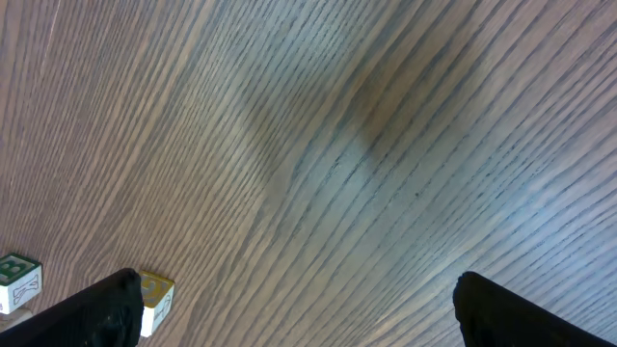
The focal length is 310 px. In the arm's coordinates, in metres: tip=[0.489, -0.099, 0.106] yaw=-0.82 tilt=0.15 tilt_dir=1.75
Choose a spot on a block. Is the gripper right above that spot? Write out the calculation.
Block: pixel (20, 269)
Where the gripper would land: (329, 169)
Gap right in the picture ~ -0.255 m
Gap up in the picture ~ -0.100 m
Picture right, in the arm's axes = (cos(yaw), sin(yaw)) = (cos(-0.82), sin(-0.82)) = (0.682, -0.731)
Picture up, in the arm's axes = (-sin(yaw), cos(yaw)) = (0.731, 0.682)
Move = gap right * picture right + gap up * picture up = -0.255 * (0.682, -0.731) + (-0.100) * (0.731, 0.682) = (-0.247, 0.118) m
Target = tip + move = (0.489, -0.099) + (-0.247, 0.118) = (0.242, 0.019) m
Length of the move = sqrt((-0.247)**2 + 0.118**2) = 0.274 m
Lined up (within 0.02 m)? 0.274 >= 0.02, so no
